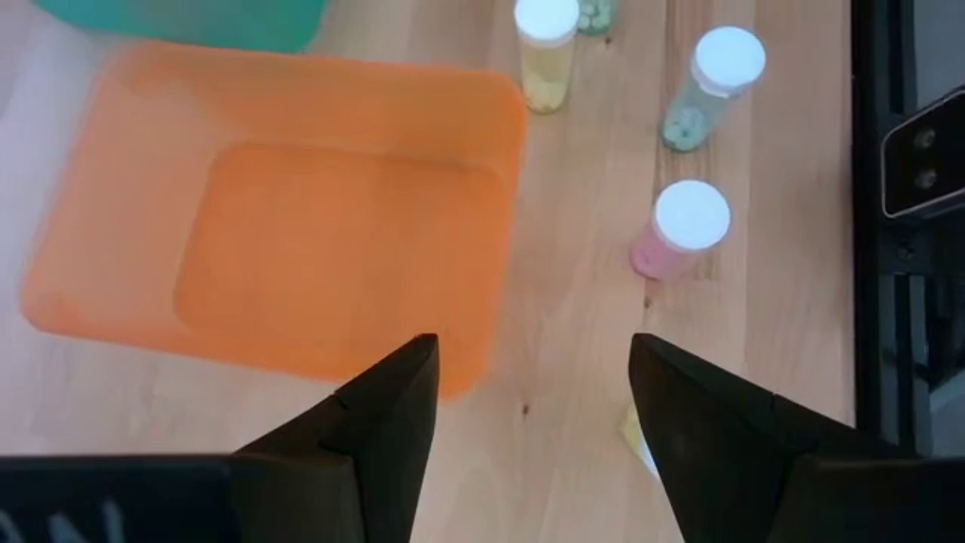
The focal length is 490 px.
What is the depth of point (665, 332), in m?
0.231
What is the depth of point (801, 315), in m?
0.228
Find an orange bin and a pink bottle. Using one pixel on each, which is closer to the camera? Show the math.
Orange bin: pixel (287, 227), depth ≈ 25.8 cm
Pink bottle: pixel (682, 228), depth ≈ 17.7 cm
Comparison: 17.7 < 25.8
Closer to the camera: pink bottle
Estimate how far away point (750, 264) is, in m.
0.235
